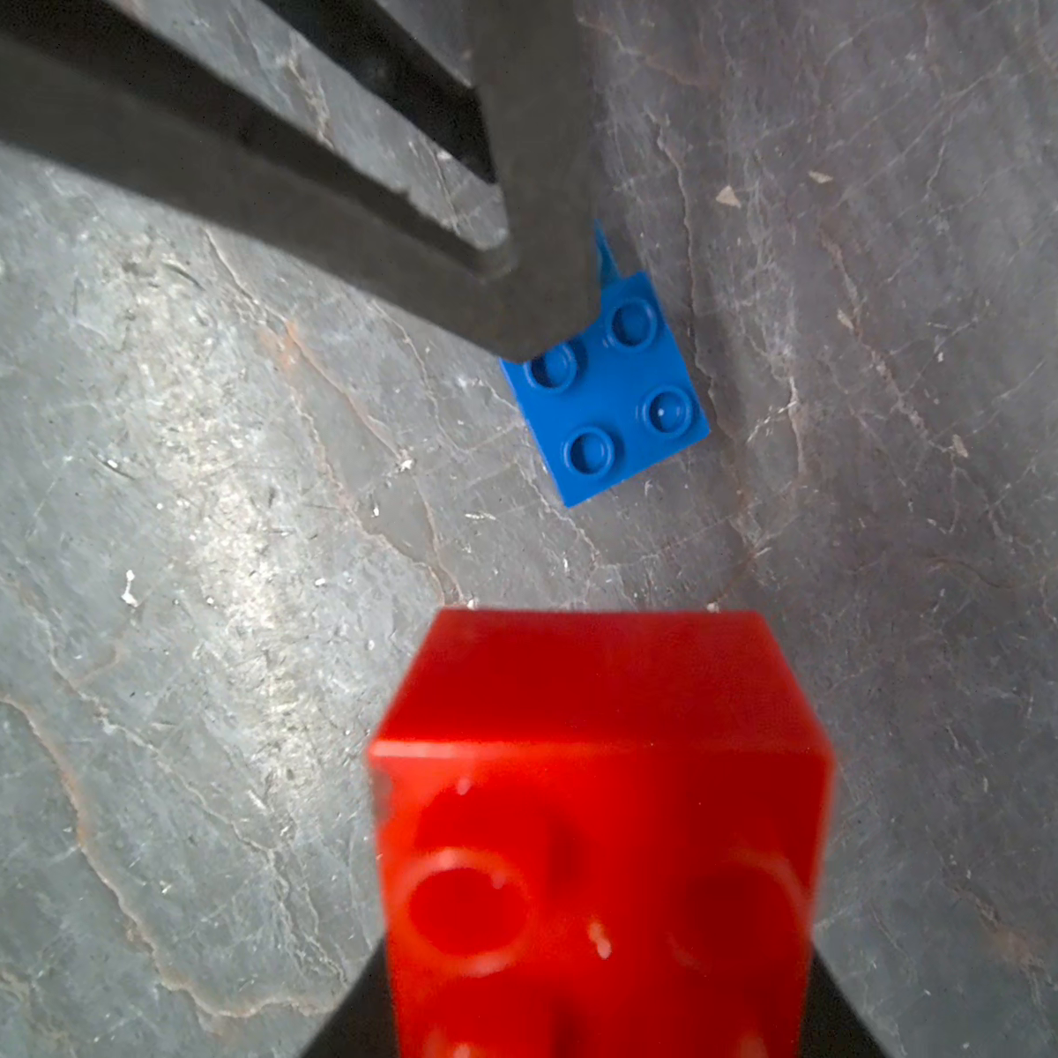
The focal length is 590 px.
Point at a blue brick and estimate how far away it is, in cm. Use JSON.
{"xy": [610, 406], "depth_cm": 12.3}
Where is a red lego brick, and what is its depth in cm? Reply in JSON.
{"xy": [522, 843], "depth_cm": 5.2}
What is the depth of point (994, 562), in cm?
16.9
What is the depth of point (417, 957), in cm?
5.4
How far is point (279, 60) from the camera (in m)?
0.130
